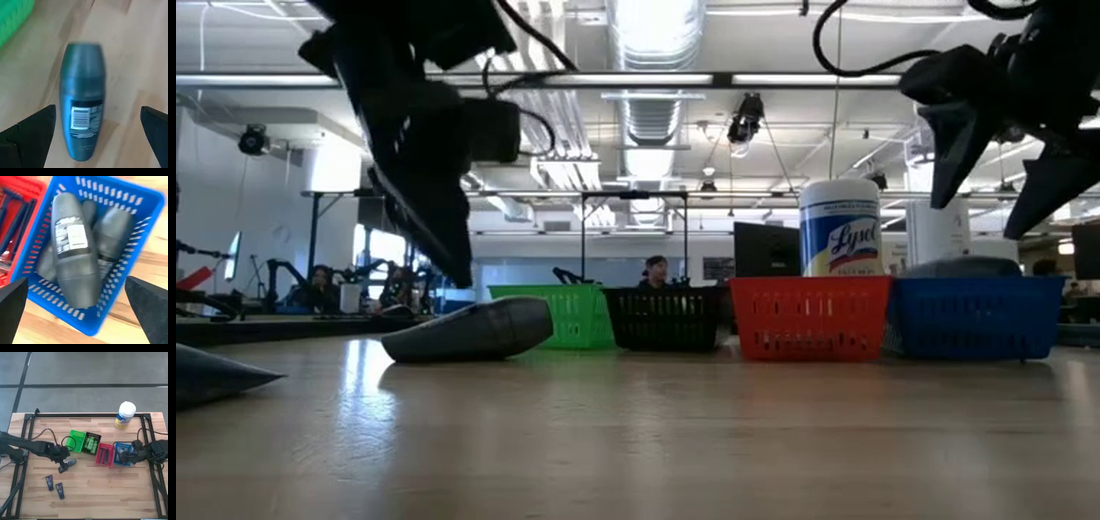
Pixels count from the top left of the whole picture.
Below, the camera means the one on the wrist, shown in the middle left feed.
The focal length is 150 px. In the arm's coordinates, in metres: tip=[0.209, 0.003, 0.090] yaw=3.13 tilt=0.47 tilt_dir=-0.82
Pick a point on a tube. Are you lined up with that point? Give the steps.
Tube: at (73, 251)
Going straight down, the gripper lands at: (89, 279)
Offset right in the image ~ -0.013 m
Offset up in the image ~ 0.026 m
Image right, in the arm's axes = (cos(yaw), sin(yaw)) = (cos(3.13), sin(3.13)) = (-1.000, 0.012)
Image up, in the arm's axes = (-sin(yaw), cos(yaw)) = (-0.012, -1.000)
Move = offset right * image right + offset up * image up = -0.013 * (-1.000, 0.012) + 0.026 * (-0.012, -1.000) = (0.013, -0.026) m
Goal = tip + move = (0.209, 0.003) + (0.013, -0.026) = (0.222, -0.023) m
Length of the move = sqrt(0.013**2 + (-0.026)**2) = 0.029 m
Lined up (within 0.02 m)? 0.029 >= 0.02, so no
